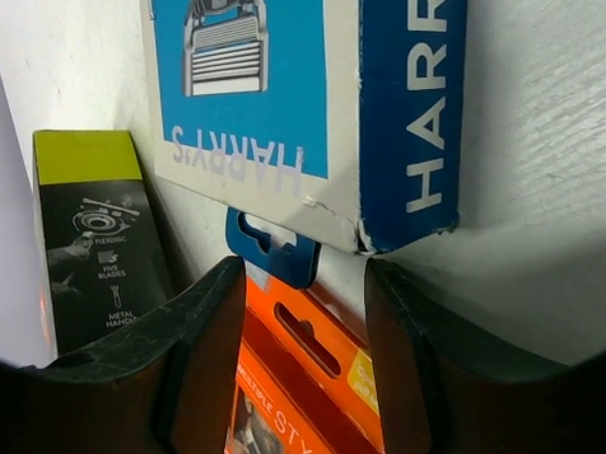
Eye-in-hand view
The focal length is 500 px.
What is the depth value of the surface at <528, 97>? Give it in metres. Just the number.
0.103
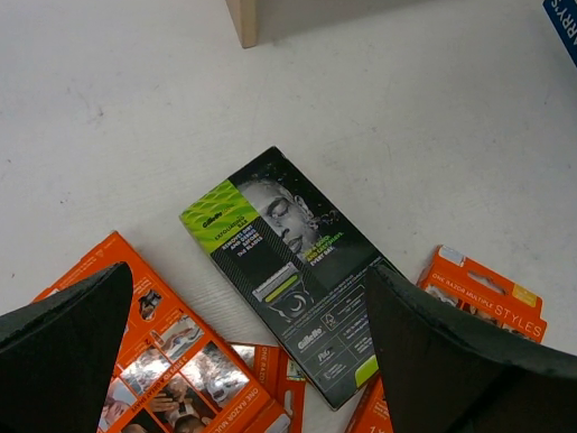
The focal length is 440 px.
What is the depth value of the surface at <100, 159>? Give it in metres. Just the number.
0.405
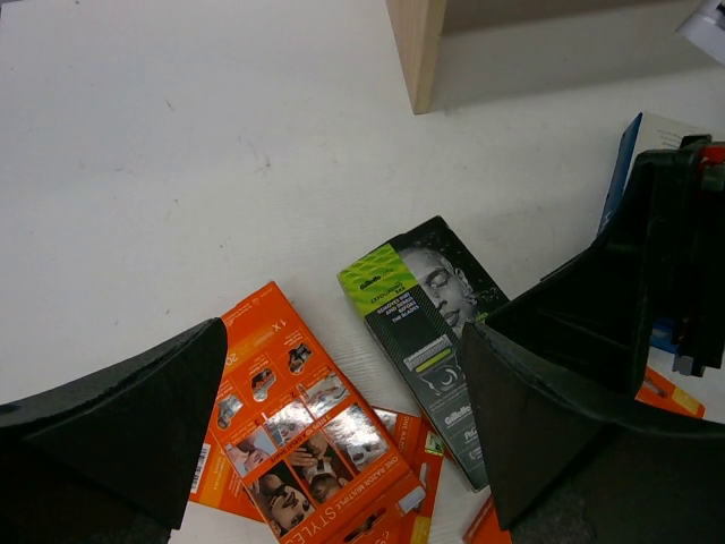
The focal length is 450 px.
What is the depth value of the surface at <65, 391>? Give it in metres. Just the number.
0.086
